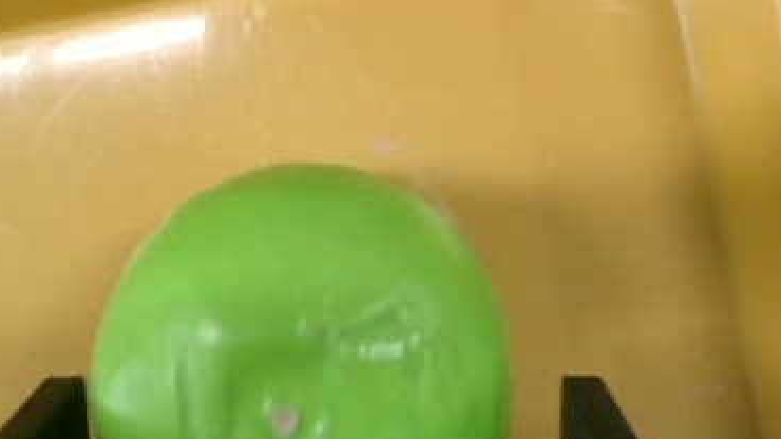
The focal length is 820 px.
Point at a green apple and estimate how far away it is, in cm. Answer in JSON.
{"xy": [296, 380], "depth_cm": 12.0}
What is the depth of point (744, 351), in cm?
18.5
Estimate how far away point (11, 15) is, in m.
0.182
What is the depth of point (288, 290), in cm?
12.2
